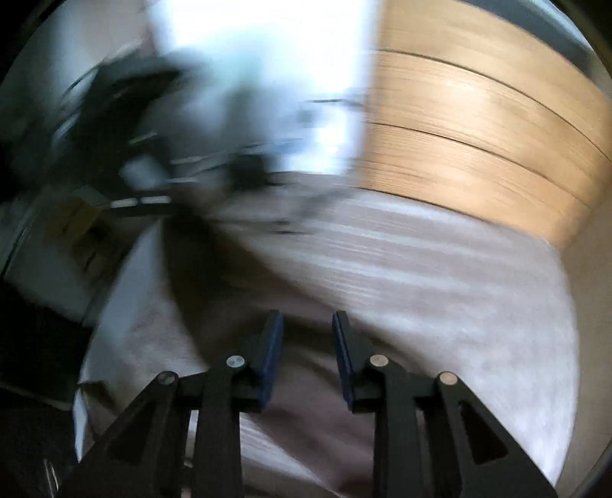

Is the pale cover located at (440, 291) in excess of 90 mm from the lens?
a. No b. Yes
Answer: b
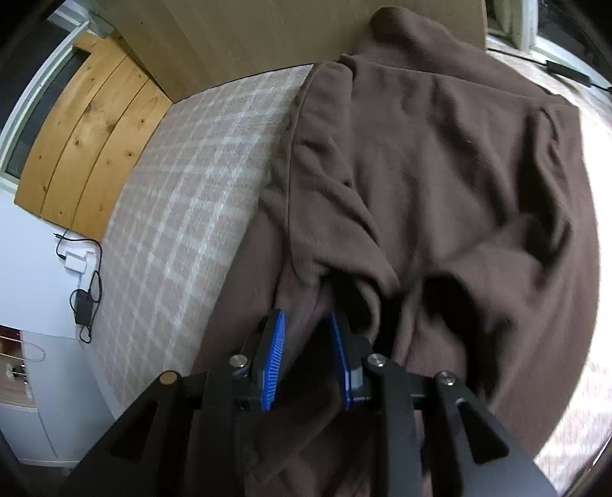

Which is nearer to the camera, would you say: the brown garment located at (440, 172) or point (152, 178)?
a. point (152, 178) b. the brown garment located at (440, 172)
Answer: b
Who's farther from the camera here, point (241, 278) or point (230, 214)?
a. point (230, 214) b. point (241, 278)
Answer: a
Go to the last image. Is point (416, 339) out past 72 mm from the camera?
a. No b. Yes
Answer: b
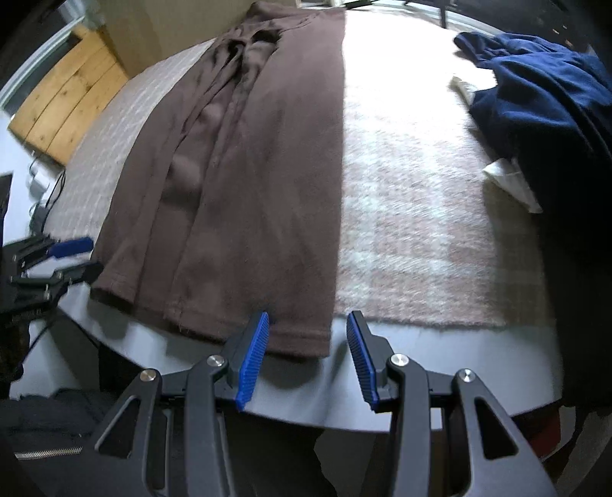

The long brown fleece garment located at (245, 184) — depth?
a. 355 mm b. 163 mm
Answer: b
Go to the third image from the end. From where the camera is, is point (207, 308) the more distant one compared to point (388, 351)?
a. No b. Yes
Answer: b
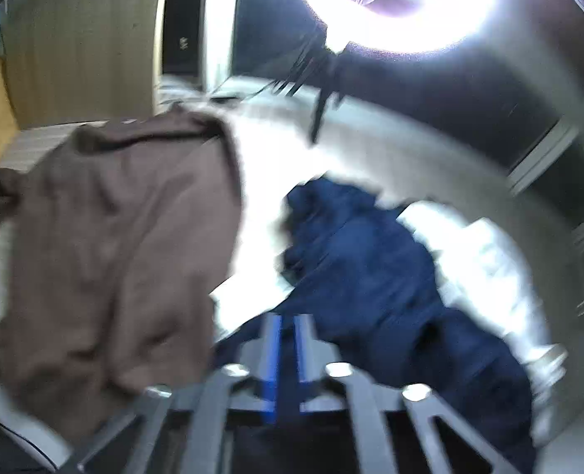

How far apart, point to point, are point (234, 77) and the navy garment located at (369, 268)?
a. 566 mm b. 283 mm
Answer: a
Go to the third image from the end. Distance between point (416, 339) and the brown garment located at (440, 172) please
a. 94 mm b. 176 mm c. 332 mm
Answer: a
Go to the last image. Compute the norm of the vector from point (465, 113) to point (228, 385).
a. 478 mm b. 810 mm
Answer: b
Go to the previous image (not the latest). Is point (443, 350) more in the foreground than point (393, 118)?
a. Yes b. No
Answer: a
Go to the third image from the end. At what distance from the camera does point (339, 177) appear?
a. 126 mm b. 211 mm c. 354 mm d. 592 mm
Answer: a
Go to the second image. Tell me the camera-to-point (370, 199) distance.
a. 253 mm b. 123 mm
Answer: b
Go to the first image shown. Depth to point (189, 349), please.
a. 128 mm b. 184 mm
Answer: b
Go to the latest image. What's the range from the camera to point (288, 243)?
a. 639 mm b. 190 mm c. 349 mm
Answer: c
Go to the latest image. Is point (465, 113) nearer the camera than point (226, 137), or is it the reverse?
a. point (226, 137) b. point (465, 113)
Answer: a
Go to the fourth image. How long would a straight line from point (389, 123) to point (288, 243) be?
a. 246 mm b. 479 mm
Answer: b
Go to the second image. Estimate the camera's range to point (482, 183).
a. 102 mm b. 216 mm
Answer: a
